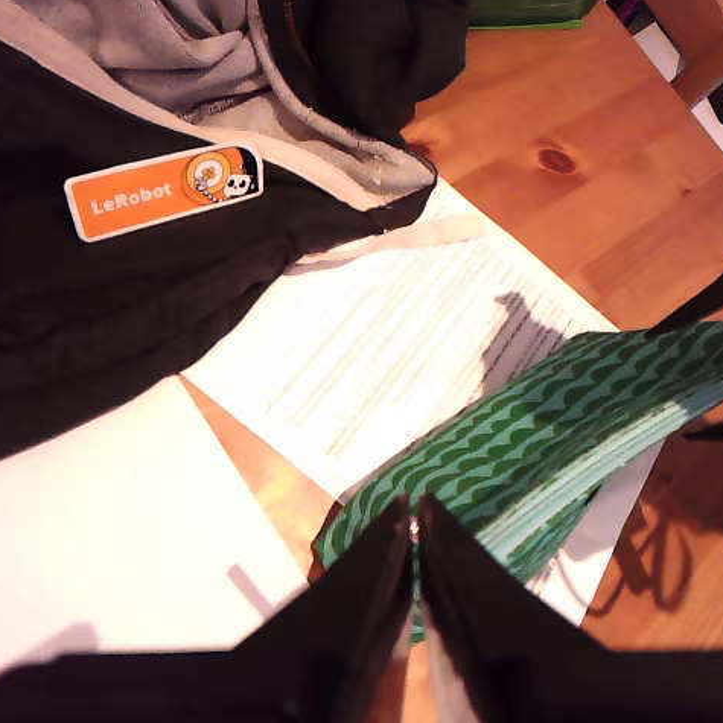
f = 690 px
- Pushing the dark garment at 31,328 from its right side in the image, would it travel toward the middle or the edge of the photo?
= the edge
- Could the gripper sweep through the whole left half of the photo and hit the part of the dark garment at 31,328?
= yes
